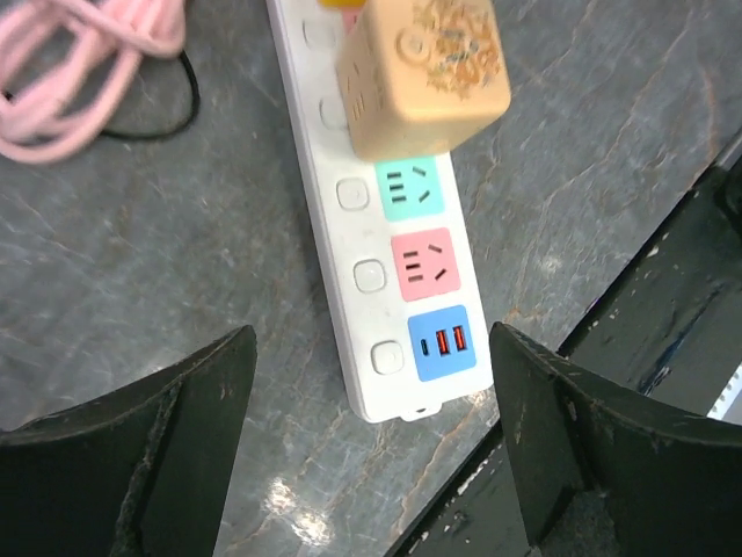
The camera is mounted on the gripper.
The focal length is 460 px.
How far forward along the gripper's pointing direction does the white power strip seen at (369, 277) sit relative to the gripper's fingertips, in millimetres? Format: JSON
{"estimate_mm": 65}

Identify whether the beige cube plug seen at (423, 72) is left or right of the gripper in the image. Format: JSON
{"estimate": "right"}

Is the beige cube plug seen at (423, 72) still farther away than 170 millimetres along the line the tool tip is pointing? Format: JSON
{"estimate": false}

